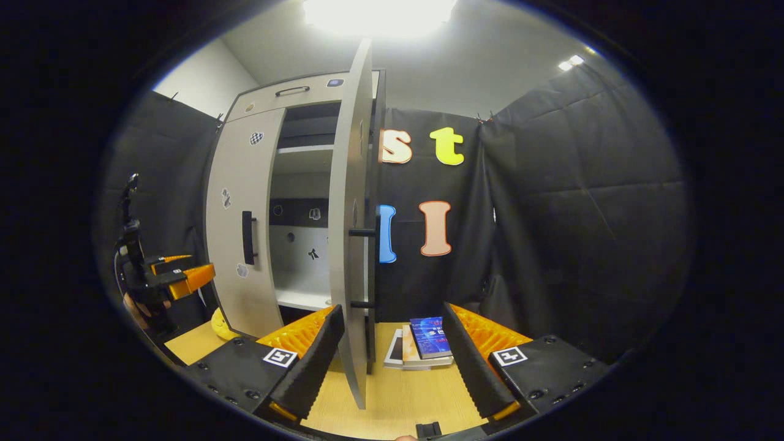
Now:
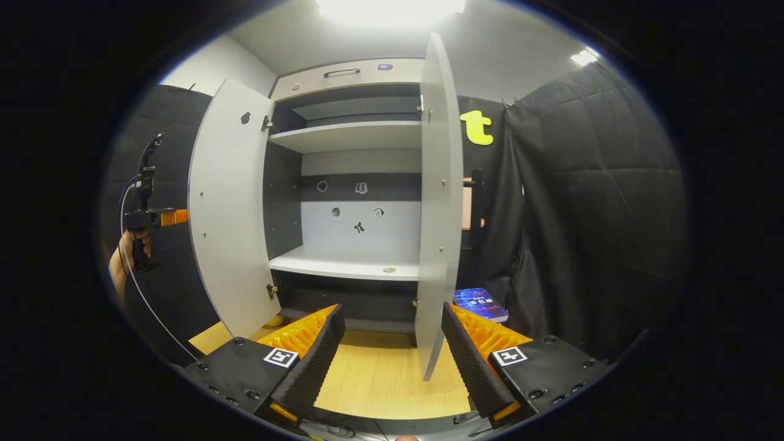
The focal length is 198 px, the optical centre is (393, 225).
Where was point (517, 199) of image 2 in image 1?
[488, 223]
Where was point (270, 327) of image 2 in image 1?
hidden
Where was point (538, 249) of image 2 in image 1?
[510, 275]
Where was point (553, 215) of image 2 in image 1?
[525, 239]
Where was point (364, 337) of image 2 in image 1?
hidden
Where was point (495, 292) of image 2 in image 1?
hidden
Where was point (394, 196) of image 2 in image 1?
hidden
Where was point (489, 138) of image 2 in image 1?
[459, 158]
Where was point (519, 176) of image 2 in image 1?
[490, 198]
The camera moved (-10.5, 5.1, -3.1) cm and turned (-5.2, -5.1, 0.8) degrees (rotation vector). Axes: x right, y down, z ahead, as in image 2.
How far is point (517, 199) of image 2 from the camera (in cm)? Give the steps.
In image 1: (488, 223)
Lens distortion: too large to triangulate
Depth by eye ≈ 90.5 cm
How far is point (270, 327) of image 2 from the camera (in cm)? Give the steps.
In image 1: hidden, so can't triangulate
Depth by eye ≈ 55.9 cm
